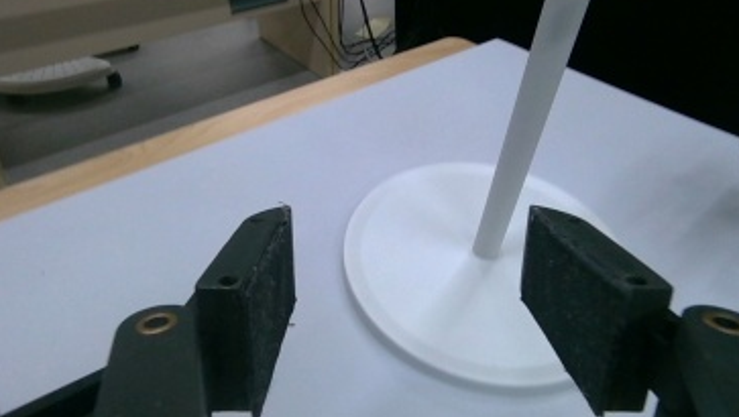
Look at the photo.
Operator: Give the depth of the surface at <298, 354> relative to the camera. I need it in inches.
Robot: 10.6 in
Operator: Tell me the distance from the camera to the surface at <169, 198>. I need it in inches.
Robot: 14.5 in
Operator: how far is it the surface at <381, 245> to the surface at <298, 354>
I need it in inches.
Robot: 4.0 in
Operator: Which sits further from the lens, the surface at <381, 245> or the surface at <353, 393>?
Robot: The surface at <381, 245>
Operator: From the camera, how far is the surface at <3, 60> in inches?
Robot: 44.2 in
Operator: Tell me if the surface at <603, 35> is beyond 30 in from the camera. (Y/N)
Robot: Y
